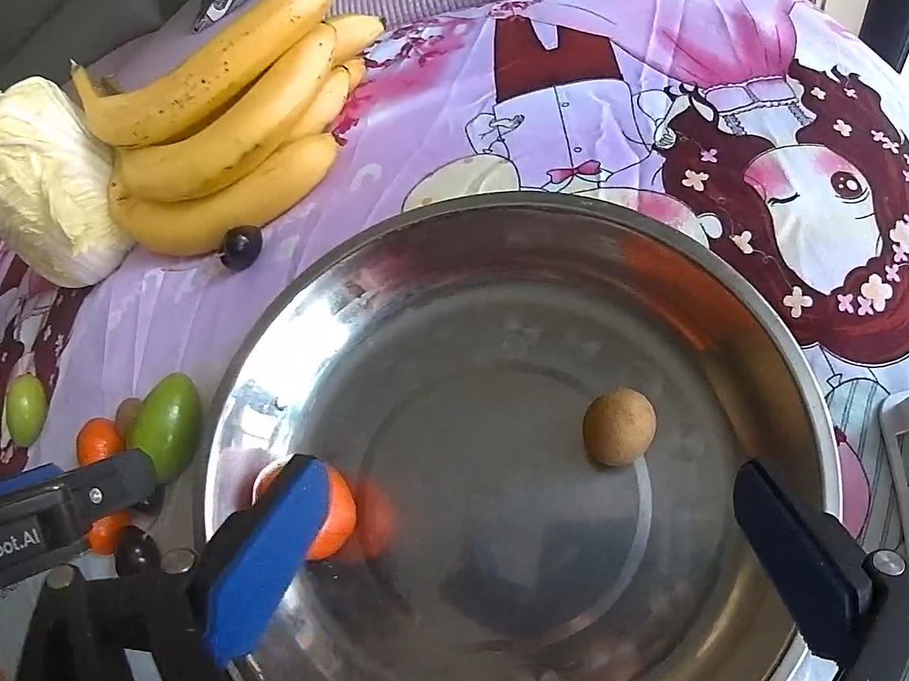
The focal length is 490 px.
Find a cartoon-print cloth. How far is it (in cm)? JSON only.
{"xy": [719, 108], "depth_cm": 24.2}
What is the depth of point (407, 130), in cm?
27.1
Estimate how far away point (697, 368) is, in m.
0.176
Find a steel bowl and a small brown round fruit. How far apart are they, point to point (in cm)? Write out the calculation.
Steel bowl: pixel (525, 613), depth ≈ 14.8 cm
Small brown round fruit: pixel (618, 427), depth ≈ 15.4 cm
Offset in the image plane ≈ 7.5 cm
Depth offset = 15.4 − 14.8 = 0.6 cm
Distance = √(offset in the image plane² + depth offset²) = √(7.5² + 0.6²) = 7.5 cm
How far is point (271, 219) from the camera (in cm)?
25.6
